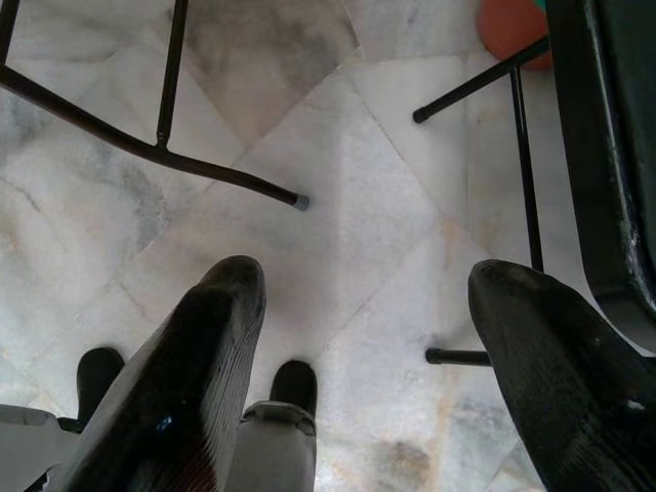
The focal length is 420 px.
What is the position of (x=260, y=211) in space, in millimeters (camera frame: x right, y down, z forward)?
(-112, -47, 685)

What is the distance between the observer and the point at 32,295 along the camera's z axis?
64.8 cm

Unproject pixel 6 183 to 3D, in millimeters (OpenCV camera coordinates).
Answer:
(-535, -93, 685)

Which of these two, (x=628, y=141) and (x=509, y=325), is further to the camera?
(x=628, y=141)

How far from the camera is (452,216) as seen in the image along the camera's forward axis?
69.6 centimetres

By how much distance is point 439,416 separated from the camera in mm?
630

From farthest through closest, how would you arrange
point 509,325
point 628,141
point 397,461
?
point 397,461
point 628,141
point 509,325

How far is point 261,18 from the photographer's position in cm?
76.7

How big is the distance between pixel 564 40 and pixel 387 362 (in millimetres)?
482

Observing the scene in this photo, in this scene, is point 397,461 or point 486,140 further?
point 486,140

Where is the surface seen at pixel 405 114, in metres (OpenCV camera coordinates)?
(0.136, -0.223, 0.734)

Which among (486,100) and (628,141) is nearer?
(628,141)

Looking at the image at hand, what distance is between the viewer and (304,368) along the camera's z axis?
2.063 feet

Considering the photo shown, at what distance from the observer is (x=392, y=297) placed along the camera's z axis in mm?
663

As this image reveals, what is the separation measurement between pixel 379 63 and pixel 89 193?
1.815ft

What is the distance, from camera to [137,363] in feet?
0.207

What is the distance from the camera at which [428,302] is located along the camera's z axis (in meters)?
0.663

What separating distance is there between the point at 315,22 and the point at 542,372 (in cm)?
82.2

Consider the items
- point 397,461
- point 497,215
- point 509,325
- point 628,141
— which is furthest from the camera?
point 497,215

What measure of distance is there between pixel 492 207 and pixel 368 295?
0.857 ft

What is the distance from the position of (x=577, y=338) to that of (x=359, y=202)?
63.6cm

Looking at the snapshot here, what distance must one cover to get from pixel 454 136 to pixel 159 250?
53.6cm

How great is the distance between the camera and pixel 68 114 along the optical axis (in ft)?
1.486
